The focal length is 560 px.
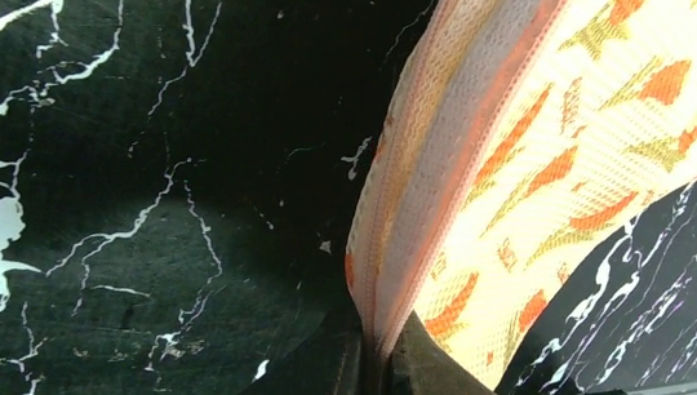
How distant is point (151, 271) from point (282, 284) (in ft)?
0.153

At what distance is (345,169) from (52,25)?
9.2 centimetres

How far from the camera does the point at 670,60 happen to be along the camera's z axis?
0.566 feet

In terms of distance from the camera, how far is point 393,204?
11.1 centimetres

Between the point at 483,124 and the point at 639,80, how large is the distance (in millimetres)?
100

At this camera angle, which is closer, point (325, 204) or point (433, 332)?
point (433, 332)

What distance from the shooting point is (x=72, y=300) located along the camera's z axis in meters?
0.161

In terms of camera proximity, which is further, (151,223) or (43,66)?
(151,223)

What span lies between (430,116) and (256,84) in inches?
2.60

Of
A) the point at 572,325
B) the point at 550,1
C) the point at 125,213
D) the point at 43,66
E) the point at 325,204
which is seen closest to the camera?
the point at 550,1

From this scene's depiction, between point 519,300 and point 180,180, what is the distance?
0.125 m

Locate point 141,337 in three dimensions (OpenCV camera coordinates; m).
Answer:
(-0.066, 0.045, 0.179)

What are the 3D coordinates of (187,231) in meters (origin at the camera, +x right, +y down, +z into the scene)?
(-0.047, 0.010, 0.169)

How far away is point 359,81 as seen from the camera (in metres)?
0.175

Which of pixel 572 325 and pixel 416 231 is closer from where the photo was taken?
pixel 416 231

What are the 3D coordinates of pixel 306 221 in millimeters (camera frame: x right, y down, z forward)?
(-14, 8, 191)

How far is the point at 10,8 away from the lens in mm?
123

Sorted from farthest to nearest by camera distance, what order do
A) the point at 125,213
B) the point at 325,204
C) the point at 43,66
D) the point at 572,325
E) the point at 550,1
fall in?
the point at 572,325
the point at 325,204
the point at 125,213
the point at 43,66
the point at 550,1

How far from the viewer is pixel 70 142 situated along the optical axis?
141 mm

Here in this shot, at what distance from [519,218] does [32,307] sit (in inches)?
5.76

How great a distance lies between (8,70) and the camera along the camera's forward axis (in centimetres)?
12.8

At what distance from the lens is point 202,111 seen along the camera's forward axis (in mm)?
154

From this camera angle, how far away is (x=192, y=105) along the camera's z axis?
0.152 metres
